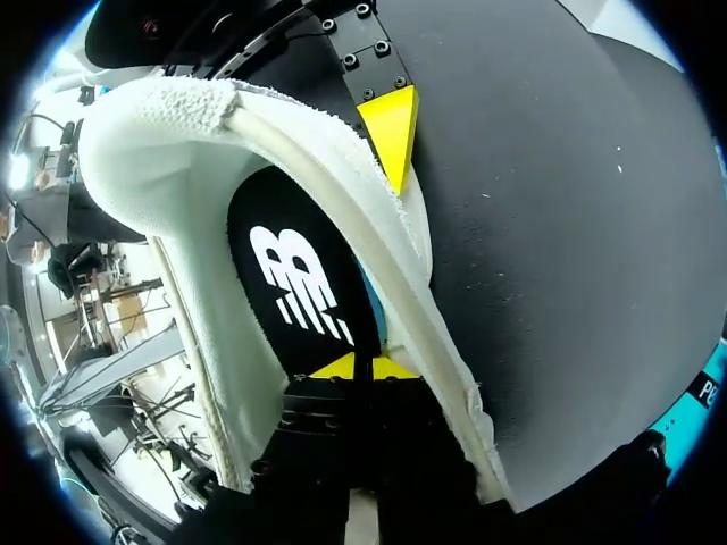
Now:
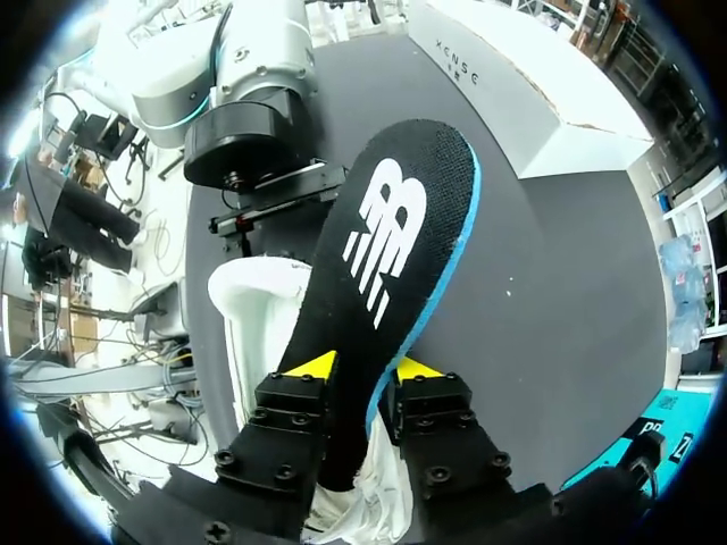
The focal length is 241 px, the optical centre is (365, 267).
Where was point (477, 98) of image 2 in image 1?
out of view
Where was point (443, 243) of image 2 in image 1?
moved
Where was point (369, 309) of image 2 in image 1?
moved
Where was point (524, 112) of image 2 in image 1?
out of view
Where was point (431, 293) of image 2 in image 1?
moved
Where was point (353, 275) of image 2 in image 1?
moved
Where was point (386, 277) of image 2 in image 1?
moved
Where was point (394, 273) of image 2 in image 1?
moved
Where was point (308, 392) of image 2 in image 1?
on the gripper
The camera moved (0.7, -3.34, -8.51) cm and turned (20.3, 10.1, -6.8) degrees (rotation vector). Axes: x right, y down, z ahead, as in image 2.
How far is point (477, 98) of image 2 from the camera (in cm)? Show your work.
Same point in image 1: out of view, so can't triangulate
Estimated depth ≈ 22.1 cm
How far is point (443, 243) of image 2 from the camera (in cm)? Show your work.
Same point in image 1: it moved, so can't triangulate
Estimated depth ≈ 7.2 cm
